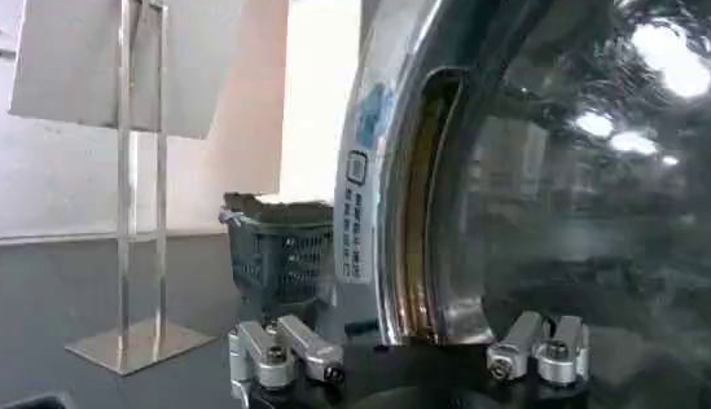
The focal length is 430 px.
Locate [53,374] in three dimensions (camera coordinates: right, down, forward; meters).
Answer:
(-0.787, 0.445, 1.152)

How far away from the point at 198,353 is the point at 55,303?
0.758 metres

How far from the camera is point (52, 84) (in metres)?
1.134

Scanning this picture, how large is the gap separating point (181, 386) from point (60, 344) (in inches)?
19.07

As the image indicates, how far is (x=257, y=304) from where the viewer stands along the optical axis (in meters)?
1.640

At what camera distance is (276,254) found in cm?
156.1

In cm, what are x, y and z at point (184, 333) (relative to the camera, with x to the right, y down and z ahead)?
(-56.3, 42.6, 144.1)

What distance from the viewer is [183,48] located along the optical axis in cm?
137.4

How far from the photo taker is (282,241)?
1567 mm

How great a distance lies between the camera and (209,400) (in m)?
1.063

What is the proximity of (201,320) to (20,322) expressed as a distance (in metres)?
0.570

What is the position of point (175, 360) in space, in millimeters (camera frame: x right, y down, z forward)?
(-518, 450, 1257)

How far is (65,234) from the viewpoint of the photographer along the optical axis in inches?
109.67

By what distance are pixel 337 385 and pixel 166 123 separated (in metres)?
1.377

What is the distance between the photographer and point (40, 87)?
1.114 m

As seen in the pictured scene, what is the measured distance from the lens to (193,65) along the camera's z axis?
55.39 inches

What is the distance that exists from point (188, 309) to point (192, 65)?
0.892 m

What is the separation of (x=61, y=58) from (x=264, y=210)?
73.2 centimetres
